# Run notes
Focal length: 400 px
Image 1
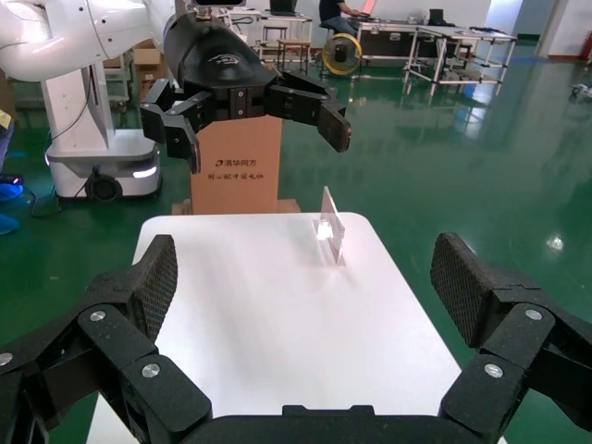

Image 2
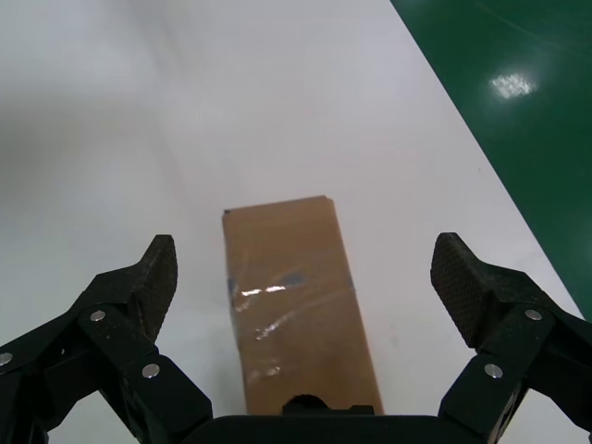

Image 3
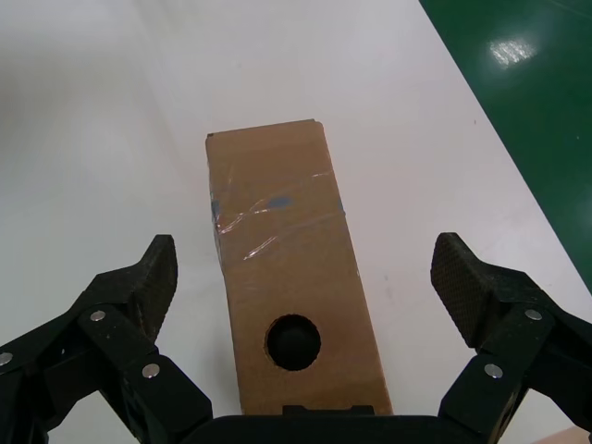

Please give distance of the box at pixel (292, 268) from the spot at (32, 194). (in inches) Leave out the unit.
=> 15.3
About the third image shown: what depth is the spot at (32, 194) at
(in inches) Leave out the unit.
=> 16.5
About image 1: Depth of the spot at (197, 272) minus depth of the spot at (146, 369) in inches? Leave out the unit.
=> 29.2
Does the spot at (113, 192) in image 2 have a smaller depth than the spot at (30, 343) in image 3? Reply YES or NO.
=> NO
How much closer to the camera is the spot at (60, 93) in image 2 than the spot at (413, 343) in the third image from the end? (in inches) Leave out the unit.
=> 7.1
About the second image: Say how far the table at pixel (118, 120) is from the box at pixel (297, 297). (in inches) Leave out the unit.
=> 16.8
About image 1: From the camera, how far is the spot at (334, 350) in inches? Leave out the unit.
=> 26.4
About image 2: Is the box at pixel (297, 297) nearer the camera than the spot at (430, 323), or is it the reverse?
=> box at pixel (297, 297)
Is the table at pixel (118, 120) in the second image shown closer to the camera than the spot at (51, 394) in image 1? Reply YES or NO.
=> NO
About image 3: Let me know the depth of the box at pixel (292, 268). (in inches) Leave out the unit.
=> 6.1
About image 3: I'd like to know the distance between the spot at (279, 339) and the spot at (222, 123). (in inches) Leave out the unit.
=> 14.0
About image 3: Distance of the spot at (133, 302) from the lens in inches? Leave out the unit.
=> 4.2
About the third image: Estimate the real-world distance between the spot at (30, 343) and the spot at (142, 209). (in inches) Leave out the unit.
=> 13.7
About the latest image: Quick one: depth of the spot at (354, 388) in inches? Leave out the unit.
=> 5.6
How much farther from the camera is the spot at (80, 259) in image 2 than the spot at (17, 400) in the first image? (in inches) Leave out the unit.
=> 13.6
